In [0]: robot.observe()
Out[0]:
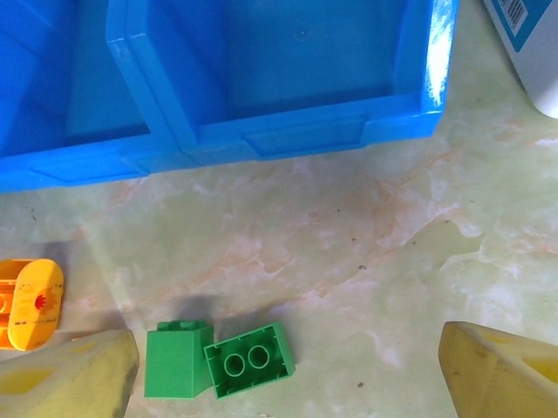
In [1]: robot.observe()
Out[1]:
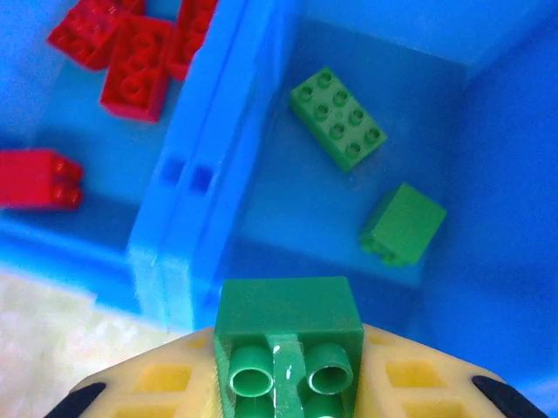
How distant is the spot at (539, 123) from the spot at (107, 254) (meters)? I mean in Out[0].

approx. 0.323 m

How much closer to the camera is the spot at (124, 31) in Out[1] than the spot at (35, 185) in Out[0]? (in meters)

0.040 m

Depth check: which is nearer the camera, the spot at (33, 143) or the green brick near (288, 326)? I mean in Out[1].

the green brick near (288, 326)

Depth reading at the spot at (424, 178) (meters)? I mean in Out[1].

approx. 0.236 m

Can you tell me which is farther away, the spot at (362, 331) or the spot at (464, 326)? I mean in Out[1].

the spot at (464, 326)

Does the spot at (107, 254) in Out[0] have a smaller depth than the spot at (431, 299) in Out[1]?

no

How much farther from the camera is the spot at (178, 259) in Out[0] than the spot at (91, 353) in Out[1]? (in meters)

0.038 m

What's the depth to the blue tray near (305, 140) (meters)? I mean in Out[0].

approx. 0.210 m

